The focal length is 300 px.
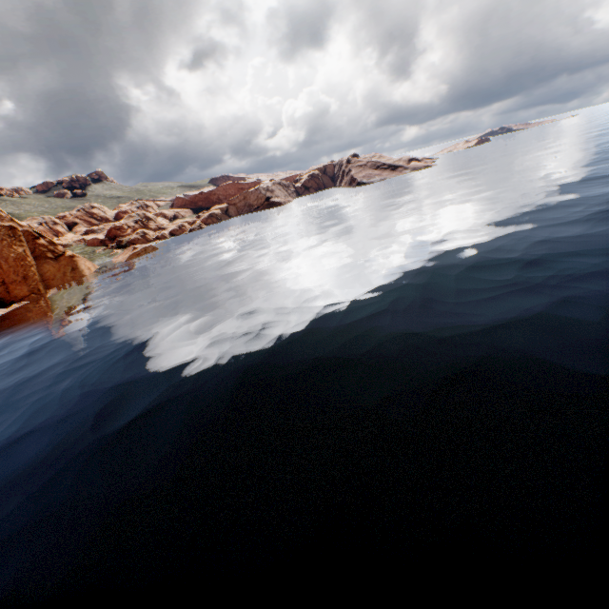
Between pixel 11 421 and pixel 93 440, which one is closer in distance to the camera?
pixel 93 440

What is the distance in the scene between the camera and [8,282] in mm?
50312

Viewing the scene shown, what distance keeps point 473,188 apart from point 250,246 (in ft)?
118

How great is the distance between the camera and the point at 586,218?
24.1m

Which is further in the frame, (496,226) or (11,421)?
(496,226)

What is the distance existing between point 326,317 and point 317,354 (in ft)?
13.2

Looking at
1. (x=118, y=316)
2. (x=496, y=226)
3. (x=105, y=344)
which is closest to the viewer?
(x=105, y=344)

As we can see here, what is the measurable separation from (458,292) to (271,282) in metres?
16.1

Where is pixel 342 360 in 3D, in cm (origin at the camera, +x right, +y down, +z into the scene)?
(180, 267, 1459)

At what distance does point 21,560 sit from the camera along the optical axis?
9125mm

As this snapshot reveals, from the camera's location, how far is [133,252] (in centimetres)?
6912

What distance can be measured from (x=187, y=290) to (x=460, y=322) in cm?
2694

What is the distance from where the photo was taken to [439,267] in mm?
22016

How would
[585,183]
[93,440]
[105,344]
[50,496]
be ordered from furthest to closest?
[585,183] → [105,344] → [93,440] → [50,496]

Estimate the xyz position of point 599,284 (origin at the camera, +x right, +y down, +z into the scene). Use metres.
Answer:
(14.72, -0.97, 15.22)

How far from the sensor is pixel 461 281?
19.2 meters

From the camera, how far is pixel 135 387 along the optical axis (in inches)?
661

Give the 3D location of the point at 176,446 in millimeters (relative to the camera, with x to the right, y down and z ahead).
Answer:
(-5024, 5584, 11953)

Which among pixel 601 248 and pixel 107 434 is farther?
pixel 601 248

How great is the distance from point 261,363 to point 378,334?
6.32 meters

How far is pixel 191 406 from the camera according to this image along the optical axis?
46.1 feet

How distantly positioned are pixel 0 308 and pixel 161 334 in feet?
146

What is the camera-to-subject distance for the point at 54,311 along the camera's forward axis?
38812mm
